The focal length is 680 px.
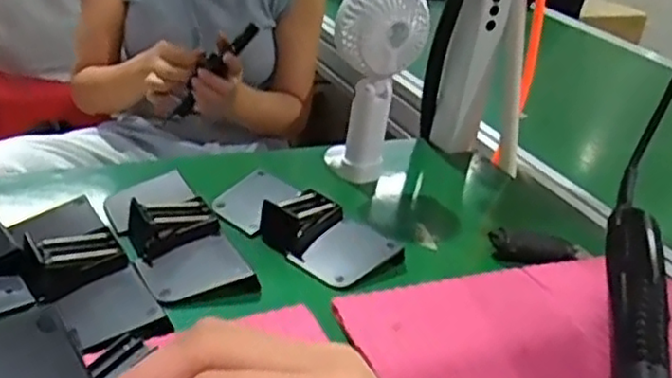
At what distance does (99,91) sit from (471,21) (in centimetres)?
57.0

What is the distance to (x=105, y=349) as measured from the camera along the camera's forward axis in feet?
1.37

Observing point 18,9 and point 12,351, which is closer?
point 12,351

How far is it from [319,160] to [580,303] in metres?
0.30

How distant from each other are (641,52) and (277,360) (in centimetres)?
134.3

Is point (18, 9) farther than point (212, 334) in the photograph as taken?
Yes

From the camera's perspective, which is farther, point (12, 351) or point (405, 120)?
point (405, 120)

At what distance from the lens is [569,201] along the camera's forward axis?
719mm

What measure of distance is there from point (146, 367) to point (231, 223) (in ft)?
1.12

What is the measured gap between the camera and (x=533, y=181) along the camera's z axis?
2.475 feet

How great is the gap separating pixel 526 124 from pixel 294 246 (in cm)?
149.2

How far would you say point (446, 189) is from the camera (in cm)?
76.4

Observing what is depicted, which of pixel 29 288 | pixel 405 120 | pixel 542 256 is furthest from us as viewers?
pixel 405 120

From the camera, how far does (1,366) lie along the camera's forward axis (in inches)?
9.84

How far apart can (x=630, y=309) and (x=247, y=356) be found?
30.4 centimetres

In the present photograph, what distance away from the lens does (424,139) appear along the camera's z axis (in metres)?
0.81

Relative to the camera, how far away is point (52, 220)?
1.674 feet

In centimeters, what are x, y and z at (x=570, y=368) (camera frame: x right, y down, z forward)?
(16.2, 12.4, 46.6)

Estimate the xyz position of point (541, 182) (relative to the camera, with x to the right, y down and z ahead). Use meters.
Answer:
(0.230, -0.007, 0.758)

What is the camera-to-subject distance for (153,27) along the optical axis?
101.8 centimetres

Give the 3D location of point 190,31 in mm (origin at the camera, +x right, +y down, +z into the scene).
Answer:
(-213, -231, 1007)

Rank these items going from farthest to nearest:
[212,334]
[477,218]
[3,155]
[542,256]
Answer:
[3,155] > [477,218] > [542,256] > [212,334]

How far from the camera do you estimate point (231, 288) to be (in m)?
0.49
